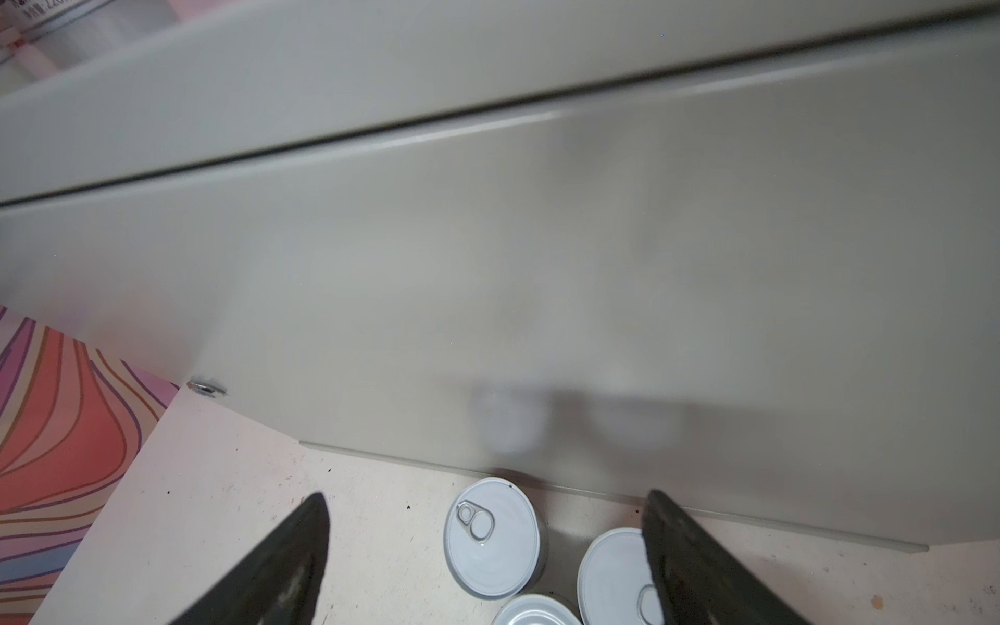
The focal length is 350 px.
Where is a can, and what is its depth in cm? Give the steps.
Position in the image: (495, 530)
Opposite edges: (448, 566), (536, 515)
Size in the image = √((536 − 448)² + (566 − 515)²) = 102 px
Real size ≈ 7.5 cm
Depth = focal length × real size / size in the image = 350 × 7.5 / 102 = 25.7 cm
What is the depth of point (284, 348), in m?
0.168
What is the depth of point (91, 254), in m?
0.123
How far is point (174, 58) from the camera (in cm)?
5.8
